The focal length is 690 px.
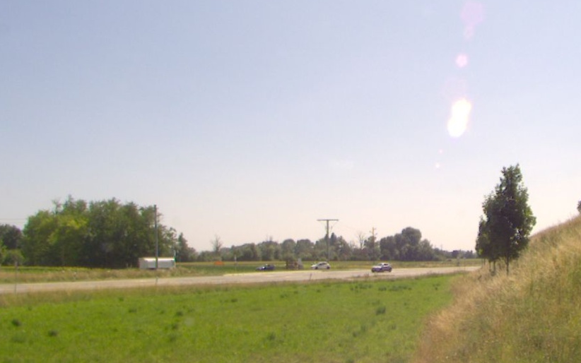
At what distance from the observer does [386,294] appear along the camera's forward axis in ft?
210

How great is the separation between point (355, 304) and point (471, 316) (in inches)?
1138

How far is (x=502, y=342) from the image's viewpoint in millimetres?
16089

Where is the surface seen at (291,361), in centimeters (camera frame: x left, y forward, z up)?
(-4, 2484, -625)

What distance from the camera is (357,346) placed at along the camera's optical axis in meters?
28.0

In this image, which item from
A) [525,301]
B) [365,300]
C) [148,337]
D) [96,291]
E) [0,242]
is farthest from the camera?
[0,242]

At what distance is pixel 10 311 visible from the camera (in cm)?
4835

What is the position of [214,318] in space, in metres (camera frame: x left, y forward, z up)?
(4.31, 40.81, -7.66)

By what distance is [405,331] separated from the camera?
3212cm

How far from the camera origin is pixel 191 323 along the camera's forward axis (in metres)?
38.4

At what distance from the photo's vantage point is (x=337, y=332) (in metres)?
34.0

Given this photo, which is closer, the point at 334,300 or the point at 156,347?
the point at 156,347

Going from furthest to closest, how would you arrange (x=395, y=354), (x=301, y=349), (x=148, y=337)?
(x=148, y=337) → (x=301, y=349) → (x=395, y=354)

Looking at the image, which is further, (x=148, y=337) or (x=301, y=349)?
(x=148, y=337)

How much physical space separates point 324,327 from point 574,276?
797 inches

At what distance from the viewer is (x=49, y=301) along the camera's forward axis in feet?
186

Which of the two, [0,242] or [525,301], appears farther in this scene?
[0,242]

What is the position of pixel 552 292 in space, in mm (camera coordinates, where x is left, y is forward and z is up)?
(-6787, 17098, -2722)

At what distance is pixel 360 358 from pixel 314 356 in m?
1.74

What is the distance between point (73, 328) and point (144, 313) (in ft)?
32.8

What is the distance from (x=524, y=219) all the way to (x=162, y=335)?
17330 millimetres

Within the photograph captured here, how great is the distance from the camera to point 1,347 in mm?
29172

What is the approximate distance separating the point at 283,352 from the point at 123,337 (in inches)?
364
